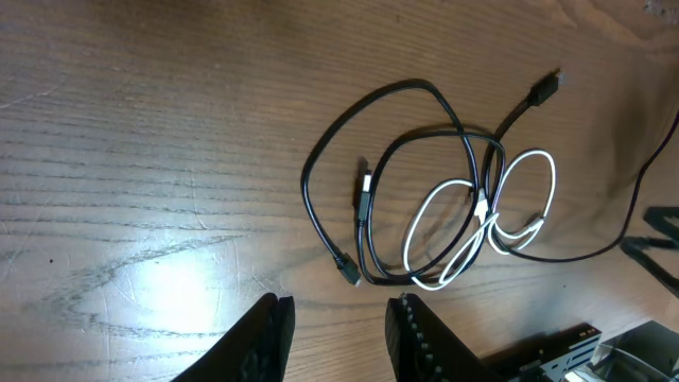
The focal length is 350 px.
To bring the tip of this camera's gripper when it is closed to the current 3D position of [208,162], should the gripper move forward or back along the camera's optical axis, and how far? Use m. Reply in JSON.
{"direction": "forward", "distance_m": 0.097}

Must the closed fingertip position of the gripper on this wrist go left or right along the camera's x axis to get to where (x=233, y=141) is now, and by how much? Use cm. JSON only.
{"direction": "left", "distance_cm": 6.1}

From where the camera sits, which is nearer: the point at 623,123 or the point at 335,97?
the point at 335,97

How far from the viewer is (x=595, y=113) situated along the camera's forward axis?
36.7 cm

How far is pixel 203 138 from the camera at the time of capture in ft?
0.613

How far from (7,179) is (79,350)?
0.334 feet

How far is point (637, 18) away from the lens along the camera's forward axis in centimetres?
34.7

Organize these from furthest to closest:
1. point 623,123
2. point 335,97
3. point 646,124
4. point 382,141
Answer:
point 646,124 > point 623,123 > point 382,141 > point 335,97

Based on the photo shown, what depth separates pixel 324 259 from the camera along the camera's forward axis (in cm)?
25.4

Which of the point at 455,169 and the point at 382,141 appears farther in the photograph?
the point at 455,169

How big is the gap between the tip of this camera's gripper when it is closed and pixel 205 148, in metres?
0.133

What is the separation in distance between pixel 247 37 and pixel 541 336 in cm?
53.8

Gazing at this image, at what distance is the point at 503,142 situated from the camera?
12.15 inches

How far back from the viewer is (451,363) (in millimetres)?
60

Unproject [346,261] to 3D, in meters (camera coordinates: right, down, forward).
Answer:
(0.003, 0.053, 0.261)

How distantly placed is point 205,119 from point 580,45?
0.338m

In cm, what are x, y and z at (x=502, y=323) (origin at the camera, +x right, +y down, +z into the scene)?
(19.4, 16.0, 41.7)

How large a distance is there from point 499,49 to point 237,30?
7.97 inches

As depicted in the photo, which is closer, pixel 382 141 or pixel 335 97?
pixel 335 97

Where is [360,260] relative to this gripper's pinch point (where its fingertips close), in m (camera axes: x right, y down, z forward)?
(0.015, 0.020, 0.174)

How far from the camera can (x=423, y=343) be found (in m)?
0.069

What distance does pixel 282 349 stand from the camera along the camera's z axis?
0.092 metres

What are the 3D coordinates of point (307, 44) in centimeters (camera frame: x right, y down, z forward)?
(-2.0, -8.5, 19.7)

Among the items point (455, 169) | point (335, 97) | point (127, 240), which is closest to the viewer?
point (127, 240)

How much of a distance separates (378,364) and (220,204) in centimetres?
22.6

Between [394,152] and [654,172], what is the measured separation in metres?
0.474

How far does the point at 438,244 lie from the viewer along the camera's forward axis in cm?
31.1
